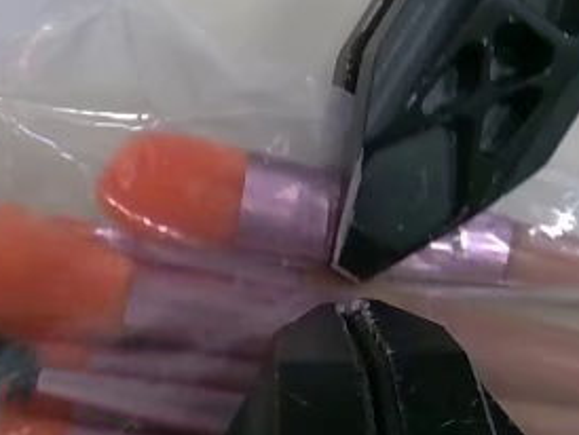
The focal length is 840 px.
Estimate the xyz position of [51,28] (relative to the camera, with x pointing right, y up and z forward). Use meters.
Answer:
(-0.039, 0.031, 0.138)

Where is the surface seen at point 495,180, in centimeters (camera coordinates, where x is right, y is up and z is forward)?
(2.6, 0.5, 10.5)

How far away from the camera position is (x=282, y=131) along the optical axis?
0.131 metres

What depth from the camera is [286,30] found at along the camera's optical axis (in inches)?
5.83

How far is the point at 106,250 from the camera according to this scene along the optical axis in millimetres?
105

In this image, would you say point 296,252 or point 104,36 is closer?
point 296,252

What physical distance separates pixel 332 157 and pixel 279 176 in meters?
0.017

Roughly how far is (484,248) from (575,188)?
0.023m

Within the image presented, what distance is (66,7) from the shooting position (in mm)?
143

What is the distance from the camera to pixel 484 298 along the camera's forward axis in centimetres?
11.6

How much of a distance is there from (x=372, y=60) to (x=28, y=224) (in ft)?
0.157

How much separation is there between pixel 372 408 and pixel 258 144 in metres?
0.066

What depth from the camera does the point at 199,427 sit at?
0.311 feet

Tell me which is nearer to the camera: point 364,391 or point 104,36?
point 364,391

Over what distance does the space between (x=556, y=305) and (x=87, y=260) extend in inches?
2.57

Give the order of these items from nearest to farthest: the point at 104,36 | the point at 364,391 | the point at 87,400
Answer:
the point at 364,391
the point at 87,400
the point at 104,36

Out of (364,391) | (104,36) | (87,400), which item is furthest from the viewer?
(104,36)

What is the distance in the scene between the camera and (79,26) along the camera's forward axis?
13.9 cm

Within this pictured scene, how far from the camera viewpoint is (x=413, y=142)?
10.3 cm

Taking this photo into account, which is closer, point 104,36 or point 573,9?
point 573,9

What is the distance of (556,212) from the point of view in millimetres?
125

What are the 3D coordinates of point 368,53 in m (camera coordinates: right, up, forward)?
(0.010, 0.021, 0.108)
